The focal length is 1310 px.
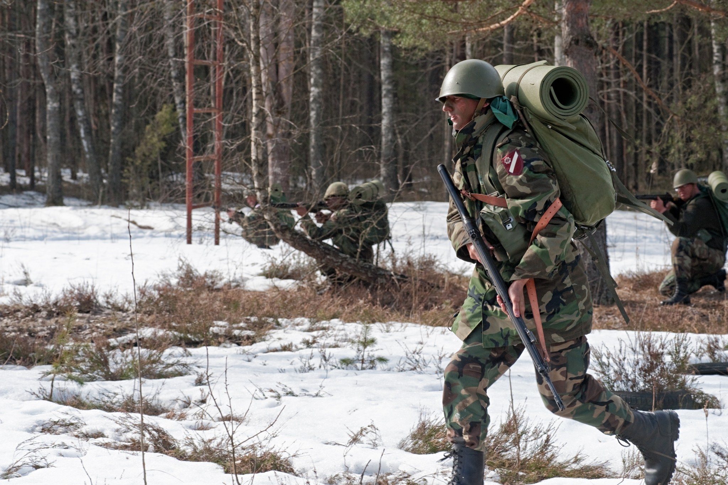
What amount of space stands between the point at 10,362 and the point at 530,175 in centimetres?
558

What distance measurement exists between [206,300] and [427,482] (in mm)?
7172

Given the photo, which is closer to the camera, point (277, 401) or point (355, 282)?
point (277, 401)

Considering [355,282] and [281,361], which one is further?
[355,282]

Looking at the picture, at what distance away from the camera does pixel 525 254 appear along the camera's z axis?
15.9ft

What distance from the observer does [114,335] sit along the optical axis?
1093 cm

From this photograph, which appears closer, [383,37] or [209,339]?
[209,339]

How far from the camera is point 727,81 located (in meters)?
27.3

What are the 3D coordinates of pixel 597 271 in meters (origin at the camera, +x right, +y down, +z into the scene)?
(2.57, 0.32, 14.44)

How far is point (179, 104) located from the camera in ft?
112

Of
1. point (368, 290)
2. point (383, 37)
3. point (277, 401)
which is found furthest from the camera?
point (383, 37)

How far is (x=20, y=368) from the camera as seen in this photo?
29.5 ft

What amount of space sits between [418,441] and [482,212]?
1.81m

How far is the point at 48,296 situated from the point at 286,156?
9.76 meters

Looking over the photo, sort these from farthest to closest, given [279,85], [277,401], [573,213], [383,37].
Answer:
[383,37] → [279,85] → [277,401] → [573,213]

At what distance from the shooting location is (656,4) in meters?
17.6

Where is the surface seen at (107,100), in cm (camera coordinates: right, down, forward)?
(-856, -474, 4375)

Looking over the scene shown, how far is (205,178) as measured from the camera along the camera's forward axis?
1460cm

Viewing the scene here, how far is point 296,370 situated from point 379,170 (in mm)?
10386

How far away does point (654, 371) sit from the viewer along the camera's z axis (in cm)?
820

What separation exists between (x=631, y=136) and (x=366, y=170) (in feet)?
114

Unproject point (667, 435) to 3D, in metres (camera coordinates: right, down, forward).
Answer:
(1.30, 0.82, 5.60)

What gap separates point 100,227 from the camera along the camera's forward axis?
23.3 metres
